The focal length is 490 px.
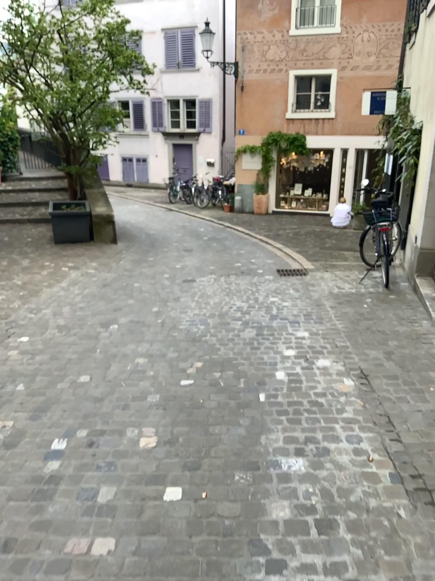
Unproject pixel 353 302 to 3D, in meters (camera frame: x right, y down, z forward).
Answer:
(1.40, 0.18, 4.99)

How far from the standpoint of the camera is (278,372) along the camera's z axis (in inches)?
137

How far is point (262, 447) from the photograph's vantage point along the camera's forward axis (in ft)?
8.49

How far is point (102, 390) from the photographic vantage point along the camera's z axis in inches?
129

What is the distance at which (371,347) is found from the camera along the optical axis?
12.7 feet

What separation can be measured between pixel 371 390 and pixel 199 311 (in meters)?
2.08

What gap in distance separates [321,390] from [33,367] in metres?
2.11

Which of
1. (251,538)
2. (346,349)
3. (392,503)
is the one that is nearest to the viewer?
(251,538)

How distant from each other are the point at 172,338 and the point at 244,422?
148 cm

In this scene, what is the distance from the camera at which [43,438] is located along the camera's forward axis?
272 cm

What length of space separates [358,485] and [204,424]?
0.93 meters

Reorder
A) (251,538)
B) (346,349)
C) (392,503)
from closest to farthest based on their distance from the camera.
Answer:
(251,538), (392,503), (346,349)

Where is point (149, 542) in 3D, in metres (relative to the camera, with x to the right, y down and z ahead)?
(-0.27, 1.04, 1.96)

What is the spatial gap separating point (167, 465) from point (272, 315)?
245 centimetres

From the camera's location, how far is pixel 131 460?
2.50 m

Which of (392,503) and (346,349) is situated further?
(346,349)

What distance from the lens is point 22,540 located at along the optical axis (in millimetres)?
1986

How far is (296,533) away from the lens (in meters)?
1.98

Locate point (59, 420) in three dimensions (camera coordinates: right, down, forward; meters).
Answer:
(-0.95, 0.81, 2.92)

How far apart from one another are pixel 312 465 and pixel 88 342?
7.63ft

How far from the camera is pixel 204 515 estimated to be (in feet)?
6.90

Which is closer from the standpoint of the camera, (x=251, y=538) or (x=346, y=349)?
(x=251, y=538)
